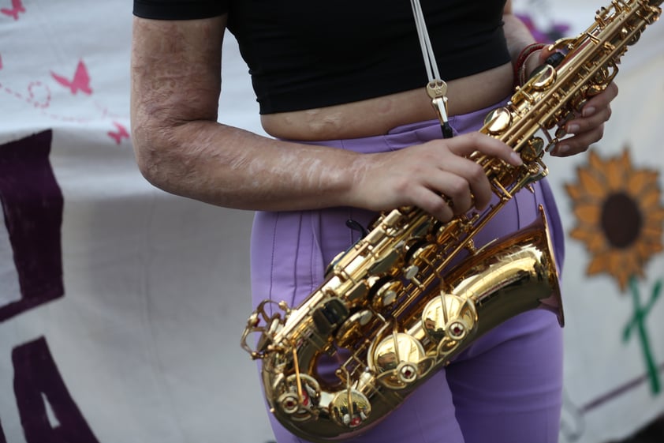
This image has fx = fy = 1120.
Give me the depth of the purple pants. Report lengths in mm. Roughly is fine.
1188
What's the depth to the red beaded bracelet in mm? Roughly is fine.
1278
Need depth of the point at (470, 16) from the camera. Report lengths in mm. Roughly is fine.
1150
